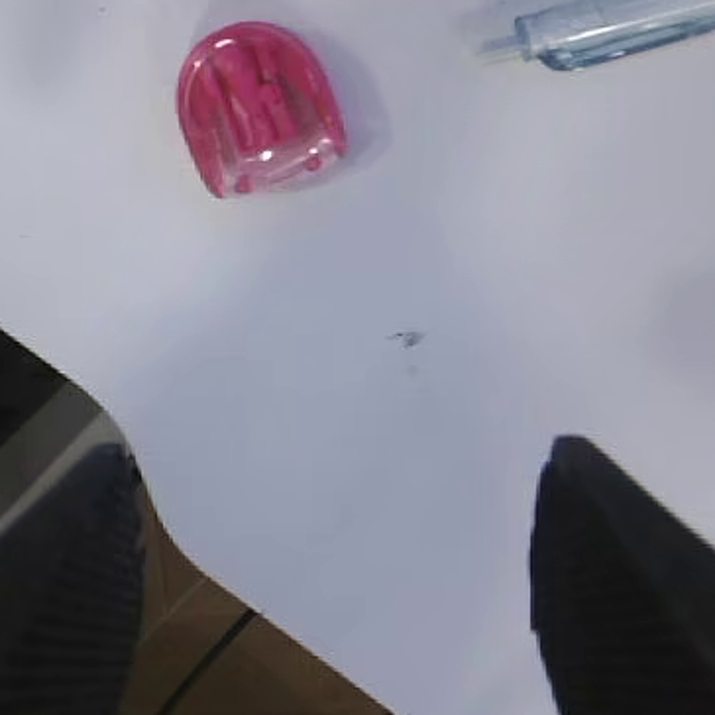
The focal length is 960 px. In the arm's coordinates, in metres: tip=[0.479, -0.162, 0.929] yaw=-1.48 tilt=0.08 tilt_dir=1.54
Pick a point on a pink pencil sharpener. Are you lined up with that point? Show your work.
Pink pencil sharpener: at (262, 124)
Spot straight below the gripper: (357, 147)
Error right in the image: about -0.022 m
Error up in the image: about 0.009 m
Image right, in the arm's axes = (cos(yaw), sin(yaw)) = (cos(-1.48), sin(-1.48)) = (0.091, -0.996)
Image up, in the arm's axes = (-sin(yaw), cos(yaw)) = (0.996, 0.091)
Move = error right * image right + error up * image up = -0.022 * (0.091, -0.996) + 0.009 * (0.996, 0.091) = (0.007, 0.023) m
Goal = tip + move = (0.479, -0.162) + (0.007, 0.023) = (0.486, -0.139) m
Length of the move = sqrt(0.007^2 + 0.023^2) = 0.024 m
Lined up (within 0.02 m)? 0.024 >= 0.02, so no
